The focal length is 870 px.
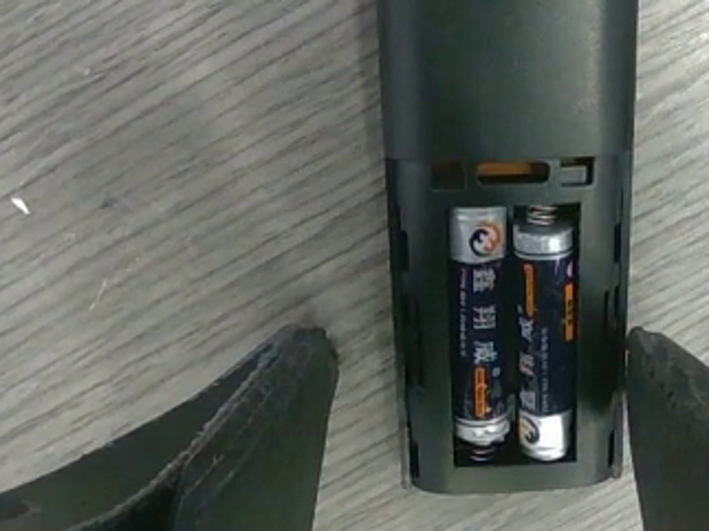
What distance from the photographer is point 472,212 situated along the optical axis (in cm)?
13.5

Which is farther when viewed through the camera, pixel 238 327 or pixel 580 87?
pixel 238 327

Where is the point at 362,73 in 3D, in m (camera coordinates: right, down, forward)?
(0.001, -0.031, 0.141)

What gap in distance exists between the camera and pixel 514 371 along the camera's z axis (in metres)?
0.144

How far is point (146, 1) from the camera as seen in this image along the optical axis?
140mm

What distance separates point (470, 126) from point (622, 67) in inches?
0.99

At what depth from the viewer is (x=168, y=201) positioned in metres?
0.150

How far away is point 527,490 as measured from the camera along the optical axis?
0.492 ft

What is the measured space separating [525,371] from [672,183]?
4.1cm

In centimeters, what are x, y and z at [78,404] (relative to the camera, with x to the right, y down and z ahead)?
(-4.8, 2.4, 16.2)

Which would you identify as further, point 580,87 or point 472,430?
point 472,430

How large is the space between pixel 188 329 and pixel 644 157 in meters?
0.084

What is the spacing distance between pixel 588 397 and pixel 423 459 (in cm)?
3.0

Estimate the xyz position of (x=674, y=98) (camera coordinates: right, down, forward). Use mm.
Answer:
(54, -28, 139)

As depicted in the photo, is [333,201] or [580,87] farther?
[333,201]

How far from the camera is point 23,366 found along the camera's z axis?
6.30 inches

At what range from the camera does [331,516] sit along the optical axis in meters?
0.167

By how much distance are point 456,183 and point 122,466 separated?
0.216 feet

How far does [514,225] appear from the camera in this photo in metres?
0.136

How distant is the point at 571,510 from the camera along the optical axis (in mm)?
164

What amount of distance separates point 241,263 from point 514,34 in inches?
2.39
